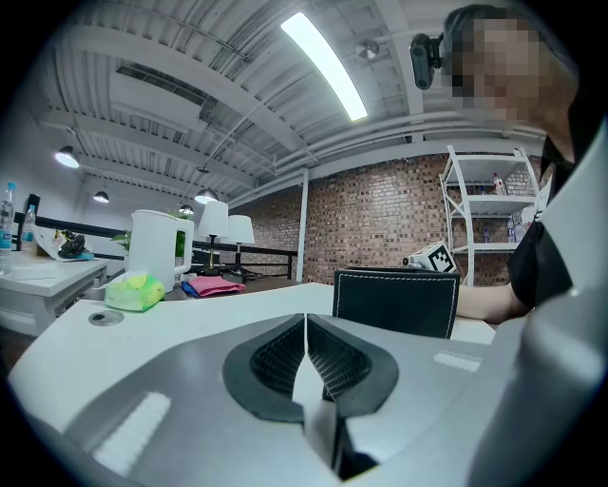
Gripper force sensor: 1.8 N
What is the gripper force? 1.8 N
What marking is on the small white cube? It has a black-and-white square marker pattern, like a fiducial tag.
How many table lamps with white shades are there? There are two table lamps with white shades.
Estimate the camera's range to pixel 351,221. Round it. roughly 204 cm
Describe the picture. A gripper's wide-angle view shows a white table with a black stitched box, a white kettle and a green and white packet, with a person at the right and a brick wall and white shelves behind.
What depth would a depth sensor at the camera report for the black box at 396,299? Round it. roughly 14 cm
